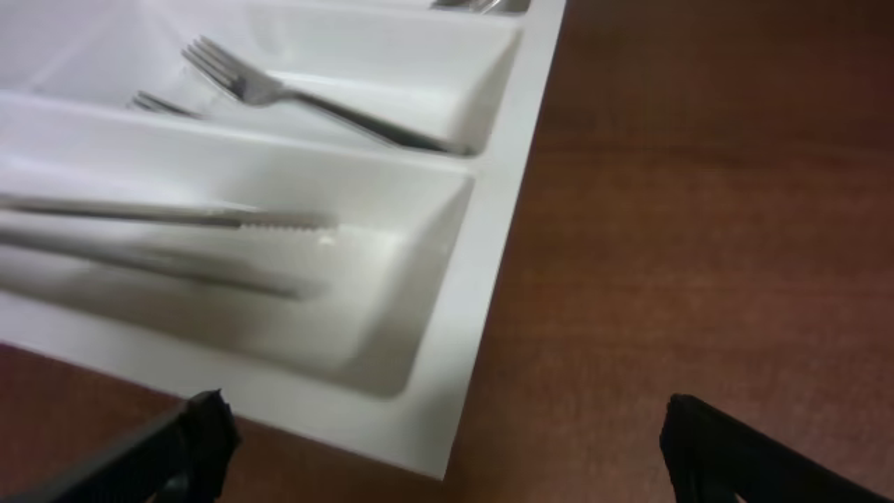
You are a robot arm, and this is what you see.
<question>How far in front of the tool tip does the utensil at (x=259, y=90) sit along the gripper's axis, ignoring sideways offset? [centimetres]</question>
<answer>22.9</answer>
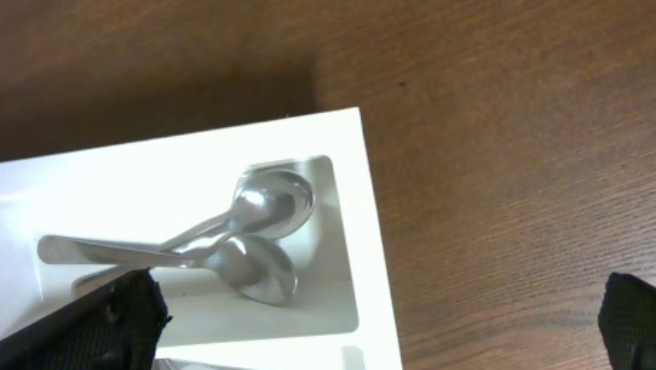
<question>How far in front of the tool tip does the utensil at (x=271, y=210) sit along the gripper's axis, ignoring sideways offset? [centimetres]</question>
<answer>15.5</answer>
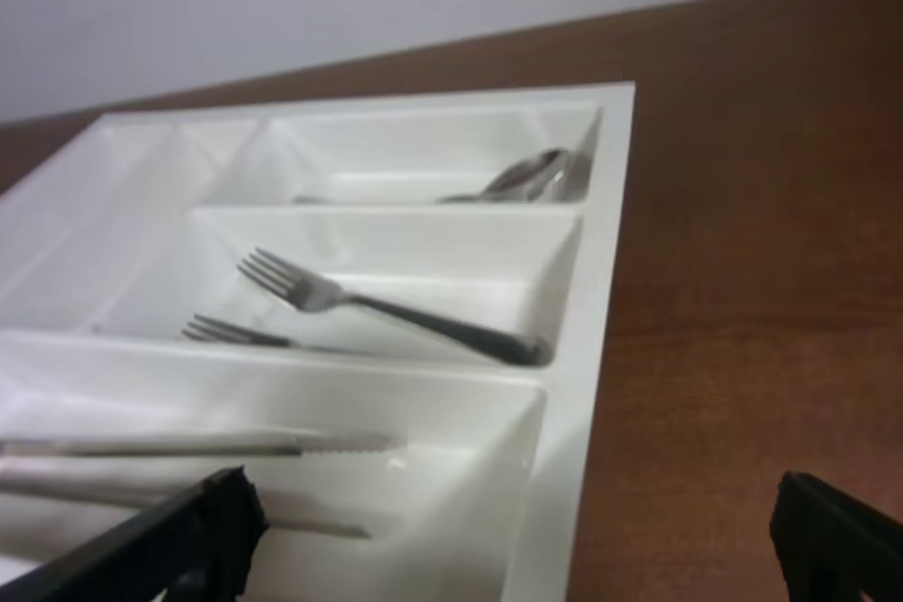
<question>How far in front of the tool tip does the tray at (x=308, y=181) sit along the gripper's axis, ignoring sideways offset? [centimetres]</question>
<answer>34.1</answer>
